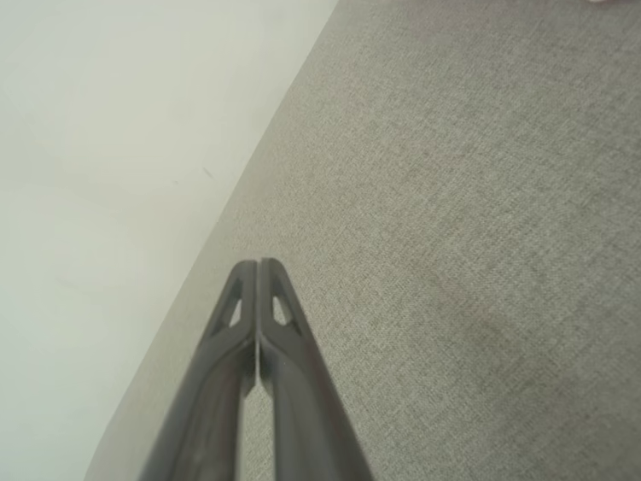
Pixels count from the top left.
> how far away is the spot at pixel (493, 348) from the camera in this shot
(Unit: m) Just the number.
0.159
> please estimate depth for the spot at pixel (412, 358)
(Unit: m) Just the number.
0.186
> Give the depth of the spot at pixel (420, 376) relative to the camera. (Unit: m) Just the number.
0.179
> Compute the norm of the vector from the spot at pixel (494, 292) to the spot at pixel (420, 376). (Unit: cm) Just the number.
4.6
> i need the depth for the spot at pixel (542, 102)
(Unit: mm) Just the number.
185
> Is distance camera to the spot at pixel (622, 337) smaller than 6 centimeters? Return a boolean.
false
